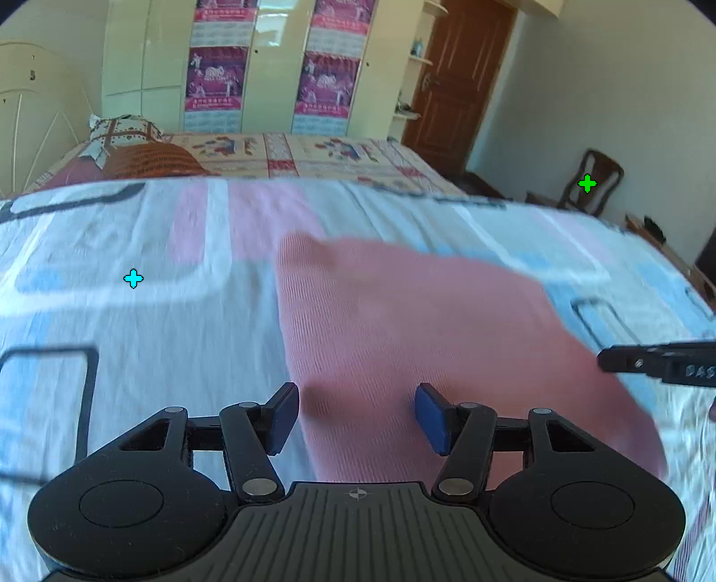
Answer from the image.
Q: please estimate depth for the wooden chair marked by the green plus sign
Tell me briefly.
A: Close to 6.7 feet.
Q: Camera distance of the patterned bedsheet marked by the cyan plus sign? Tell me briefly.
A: I'd estimate 0.8 feet.
